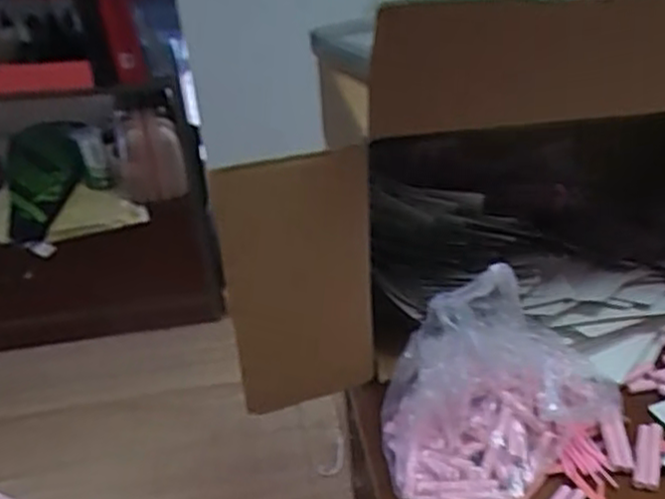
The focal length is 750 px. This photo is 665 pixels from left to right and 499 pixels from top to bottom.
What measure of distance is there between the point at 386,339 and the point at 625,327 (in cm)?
31.7

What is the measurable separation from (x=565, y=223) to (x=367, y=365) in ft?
1.16

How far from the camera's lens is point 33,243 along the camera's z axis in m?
2.12

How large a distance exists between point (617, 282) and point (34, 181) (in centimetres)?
193.9

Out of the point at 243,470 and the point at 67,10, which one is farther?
the point at 67,10

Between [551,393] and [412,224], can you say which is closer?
[551,393]

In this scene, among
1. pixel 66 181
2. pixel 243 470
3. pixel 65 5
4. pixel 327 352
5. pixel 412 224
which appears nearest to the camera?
pixel 327 352

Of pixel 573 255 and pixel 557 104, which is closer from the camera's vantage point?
pixel 557 104

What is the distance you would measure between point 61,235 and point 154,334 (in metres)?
0.41

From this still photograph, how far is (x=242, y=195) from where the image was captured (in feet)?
2.54

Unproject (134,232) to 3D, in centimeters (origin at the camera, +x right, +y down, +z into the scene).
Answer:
(-55.2, -4.4, 228.4)

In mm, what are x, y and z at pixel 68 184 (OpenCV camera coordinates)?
(-788, -190, 2481)

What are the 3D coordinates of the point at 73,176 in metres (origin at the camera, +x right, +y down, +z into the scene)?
(-0.775, -0.215, 2.487)

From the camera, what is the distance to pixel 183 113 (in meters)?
2.37

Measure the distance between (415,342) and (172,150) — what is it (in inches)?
59.42

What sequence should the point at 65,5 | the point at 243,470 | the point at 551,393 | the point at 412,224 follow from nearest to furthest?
the point at 551,393
the point at 412,224
the point at 243,470
the point at 65,5

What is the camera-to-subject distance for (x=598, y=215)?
3.385ft

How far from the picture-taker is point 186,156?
2220 mm

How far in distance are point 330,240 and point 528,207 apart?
1.079 ft

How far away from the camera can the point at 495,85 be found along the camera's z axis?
0.75 m

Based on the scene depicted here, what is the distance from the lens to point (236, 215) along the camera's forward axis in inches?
31.18

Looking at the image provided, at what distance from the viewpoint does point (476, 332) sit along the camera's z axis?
828 mm

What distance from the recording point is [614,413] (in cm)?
81.8
